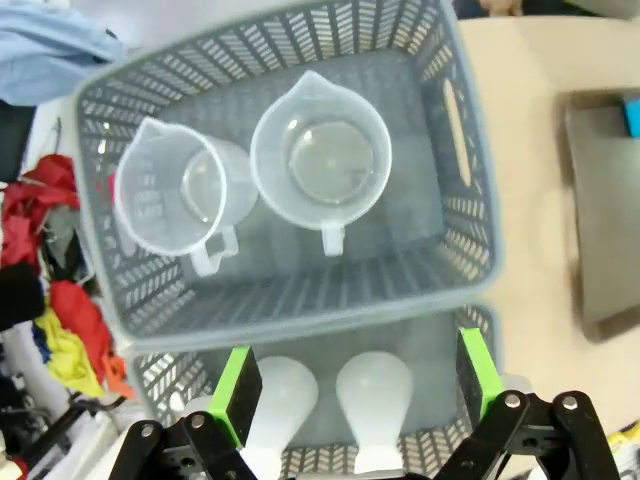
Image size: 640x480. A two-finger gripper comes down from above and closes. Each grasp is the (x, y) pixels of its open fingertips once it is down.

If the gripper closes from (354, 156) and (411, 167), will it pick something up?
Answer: Yes

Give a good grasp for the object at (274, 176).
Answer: [[313, 132], [340, 60]]

